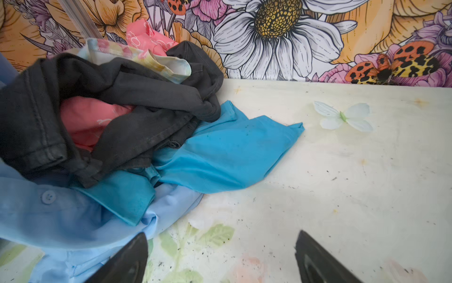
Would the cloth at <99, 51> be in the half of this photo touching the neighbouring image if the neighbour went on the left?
yes
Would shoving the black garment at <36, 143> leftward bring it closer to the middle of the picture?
no
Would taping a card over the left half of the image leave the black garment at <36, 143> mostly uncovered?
no
